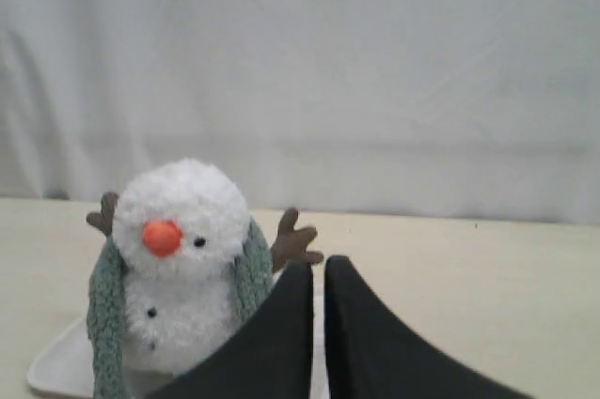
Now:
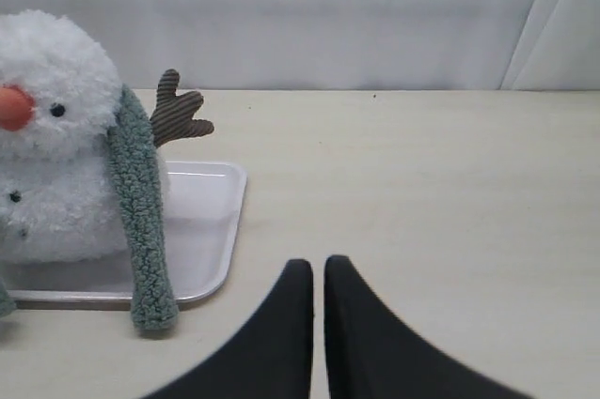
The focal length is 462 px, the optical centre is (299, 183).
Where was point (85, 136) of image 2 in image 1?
[217, 264]
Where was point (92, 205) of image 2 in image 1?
[214, 324]
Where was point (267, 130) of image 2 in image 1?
[366, 255]
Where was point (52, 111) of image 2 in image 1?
[195, 242]
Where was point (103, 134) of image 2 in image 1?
[232, 262]
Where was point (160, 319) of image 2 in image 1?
out of view
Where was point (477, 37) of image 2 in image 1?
[584, 173]
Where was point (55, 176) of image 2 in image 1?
[187, 297]
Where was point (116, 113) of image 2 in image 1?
[243, 244]
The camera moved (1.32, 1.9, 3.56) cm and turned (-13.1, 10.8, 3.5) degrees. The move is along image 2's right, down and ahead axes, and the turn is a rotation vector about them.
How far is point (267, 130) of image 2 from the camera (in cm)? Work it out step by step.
Match in image 1: (366, 255)
Lens distortion: small
Corrected for the turn = (366, 255) rotated by (13.1, -10.8, -3.5) degrees = (279, 147)
Shift in y = 147 - 130 = 17 px
Pixels from centre = 147 - 183 = -36 px
Depth = (focal length * move down - pixels from centre * move ahead) / shift = (462 * 1.9 - (-36) * 3.56) / 17 = (877.8 - (-128.16)) / 17 = 1005.96 / 17 = 59.2 cm
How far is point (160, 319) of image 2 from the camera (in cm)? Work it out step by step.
Match in image 1: out of view, so can't triangulate
Depth by eye ≈ 32.3 cm
